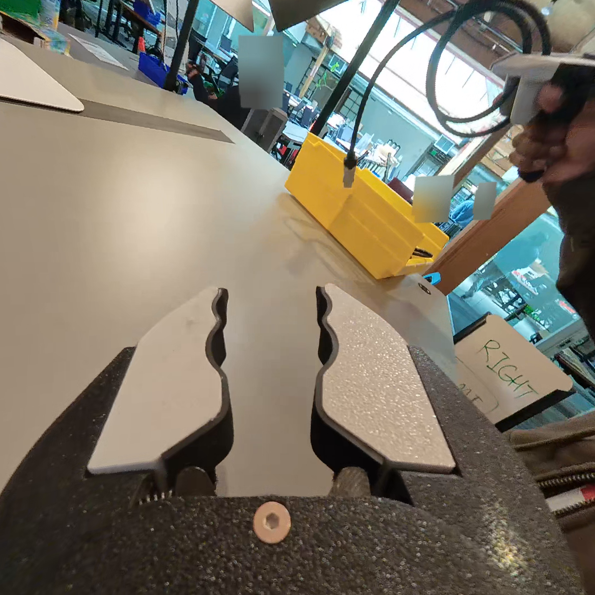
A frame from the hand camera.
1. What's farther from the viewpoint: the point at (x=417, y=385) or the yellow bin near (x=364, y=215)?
The yellow bin near (x=364, y=215).
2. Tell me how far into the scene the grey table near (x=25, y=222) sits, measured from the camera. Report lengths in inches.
7.8 inches.
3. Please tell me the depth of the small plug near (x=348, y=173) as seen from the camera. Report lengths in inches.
18.0 inches.
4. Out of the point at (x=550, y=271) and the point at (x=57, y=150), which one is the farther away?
The point at (x=550, y=271).
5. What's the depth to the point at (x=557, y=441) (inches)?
10.7 inches.
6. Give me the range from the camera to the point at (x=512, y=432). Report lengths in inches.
12.6 inches.
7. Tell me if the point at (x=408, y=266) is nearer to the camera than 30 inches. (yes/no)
Yes.
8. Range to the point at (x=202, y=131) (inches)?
23.3 inches.
